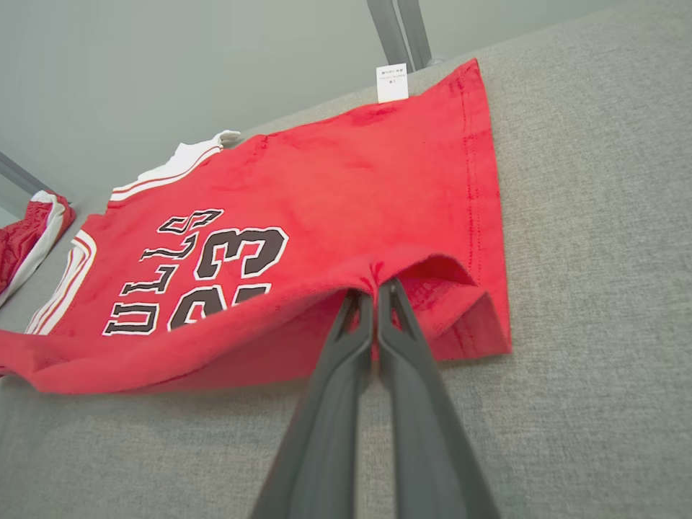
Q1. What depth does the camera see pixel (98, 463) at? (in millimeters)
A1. That's 224 millimeters.

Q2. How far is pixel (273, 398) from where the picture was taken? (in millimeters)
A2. The depth is 192 millimeters.

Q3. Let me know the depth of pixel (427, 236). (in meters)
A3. About 0.202 meters.

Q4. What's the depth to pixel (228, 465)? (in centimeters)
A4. Roughly 18.4 centimeters from the viewpoint.

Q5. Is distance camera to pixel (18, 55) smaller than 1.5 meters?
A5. Yep.

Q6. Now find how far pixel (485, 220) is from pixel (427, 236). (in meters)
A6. 0.033 meters

